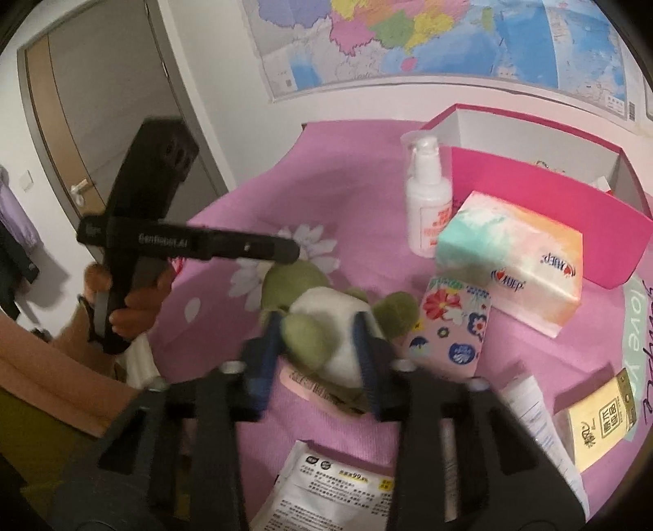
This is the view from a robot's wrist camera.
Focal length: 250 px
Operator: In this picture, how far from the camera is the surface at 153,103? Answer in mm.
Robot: Roughly 979 millimeters from the viewpoint.
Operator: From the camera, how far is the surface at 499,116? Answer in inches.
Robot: Roughly 9.7 inches.
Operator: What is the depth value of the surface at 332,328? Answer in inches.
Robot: It's 4.5 inches away.
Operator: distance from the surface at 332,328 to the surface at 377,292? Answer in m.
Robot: About 0.115 meters apart.
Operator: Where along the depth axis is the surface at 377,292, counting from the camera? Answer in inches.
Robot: Its depth is about 8.6 inches.
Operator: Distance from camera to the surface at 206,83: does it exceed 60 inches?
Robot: no
